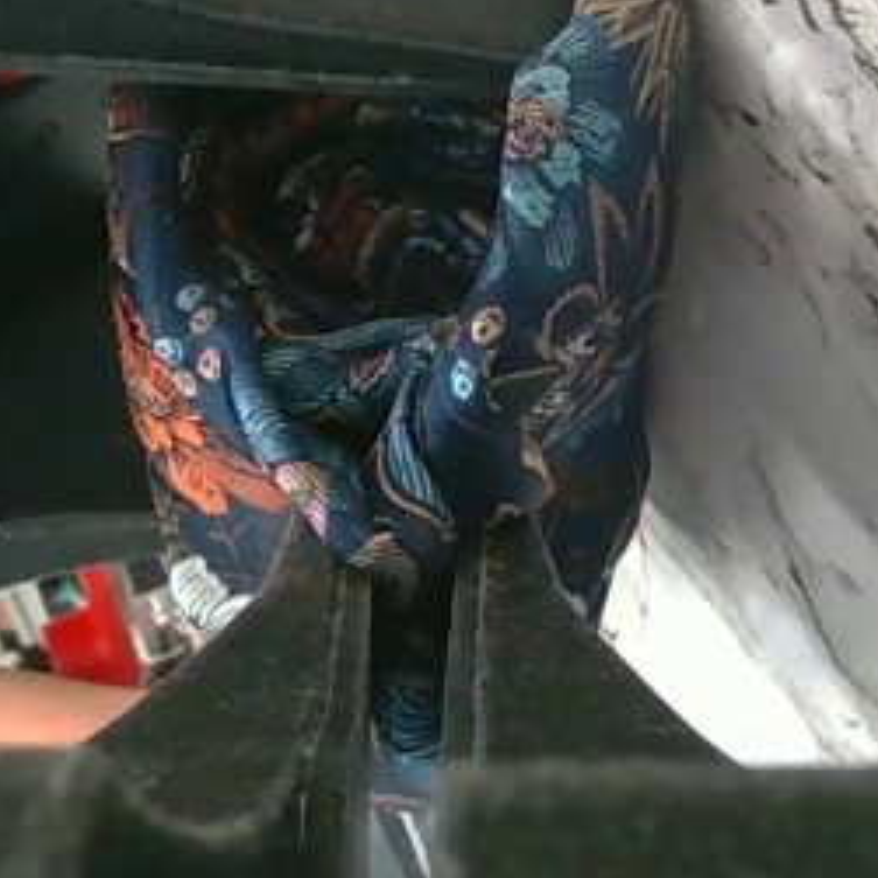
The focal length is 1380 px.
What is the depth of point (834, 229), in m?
0.129
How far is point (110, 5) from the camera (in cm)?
12.0
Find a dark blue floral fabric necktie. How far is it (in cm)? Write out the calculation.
Location: (390, 302)
Endpoints: (115, 281), (646, 343)
Size in the image = √((646 - 115)² + (343 - 281)²) = 535 px
Real size ≈ 5.5 cm
Distance = focal length · real size / size in the image = 1380 · 5.5 / 535 = 14.2 cm
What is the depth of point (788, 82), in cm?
12.7
